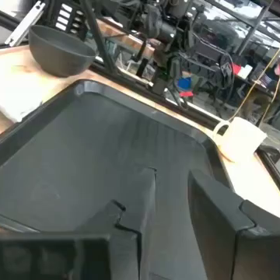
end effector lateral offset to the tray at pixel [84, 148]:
Left by 112 mm.
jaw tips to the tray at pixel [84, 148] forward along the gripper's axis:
258 mm.
